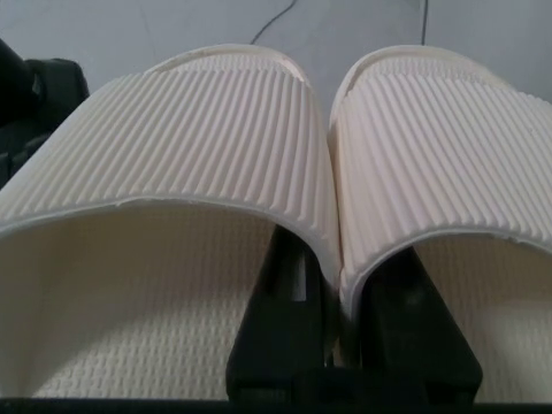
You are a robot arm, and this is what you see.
The camera sees the spot at (x=44, y=70) at a depth of 16.3 inches.
The camera sees the spot at (x=55, y=121) at a depth of 15.8 inches.
The camera sees the spot at (x=53, y=102) at a depth of 16.0 inches.
The camera sees the spot at (x=342, y=67) at a depth of 32.5 inches.
